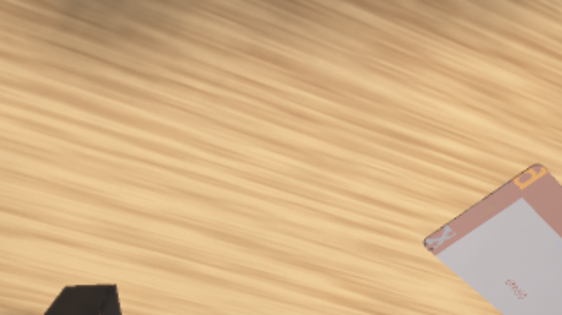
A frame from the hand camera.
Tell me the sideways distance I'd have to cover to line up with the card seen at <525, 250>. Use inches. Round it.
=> The left/right displacement of the card seen at <525, 250> relative to the tool tip is 3 in right.
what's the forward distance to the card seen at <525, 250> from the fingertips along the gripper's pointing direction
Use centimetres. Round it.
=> Only counting the approach direction, the card seen at <525, 250> is forward of the fingertip plane by 12 cm.
